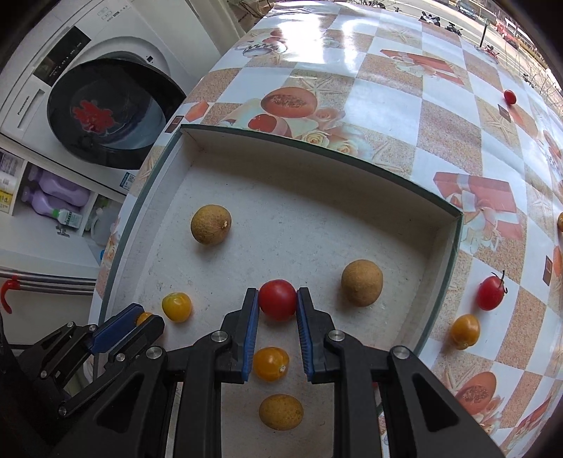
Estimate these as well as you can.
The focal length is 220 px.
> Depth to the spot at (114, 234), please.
approx. 7.8 in
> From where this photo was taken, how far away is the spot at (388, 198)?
approx. 4.5 in
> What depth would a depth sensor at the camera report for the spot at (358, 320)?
approx. 4.7 in
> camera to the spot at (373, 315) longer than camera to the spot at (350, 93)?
no
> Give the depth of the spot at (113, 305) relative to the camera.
approx. 5.9 in
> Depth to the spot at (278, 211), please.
approx. 5.7 in
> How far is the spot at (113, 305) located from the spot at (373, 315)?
approx. 8.3 in
